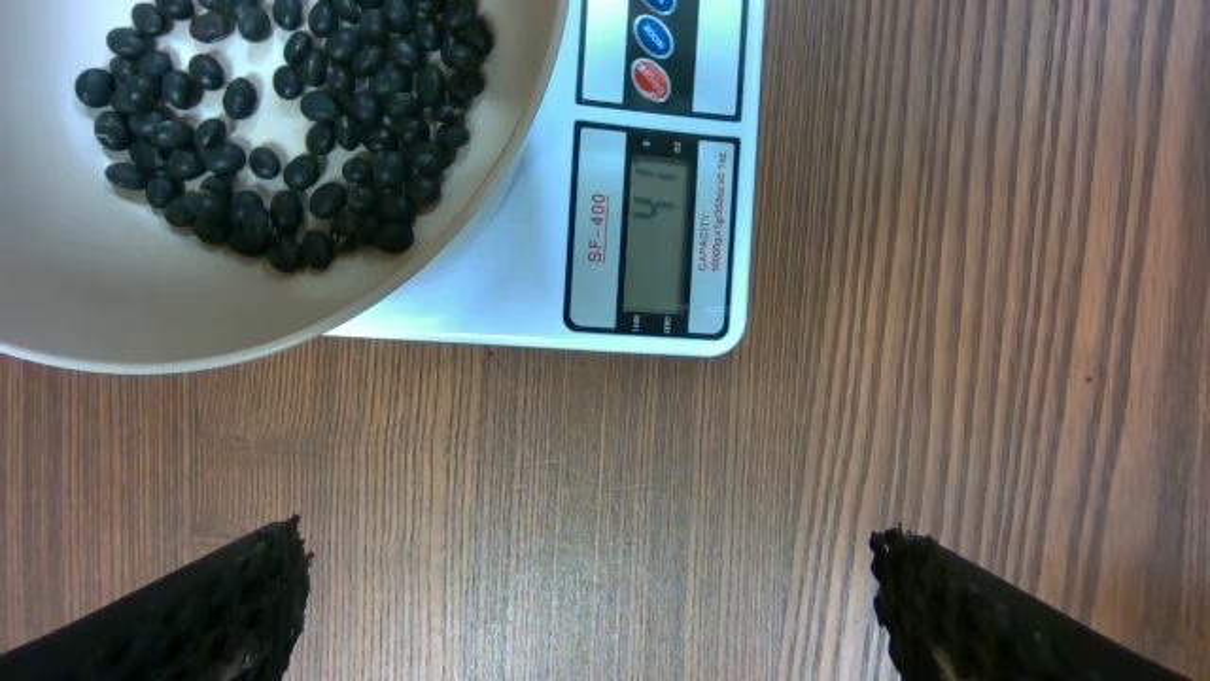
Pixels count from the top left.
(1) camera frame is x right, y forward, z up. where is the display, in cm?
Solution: [1.5, 20.3, 1.5]
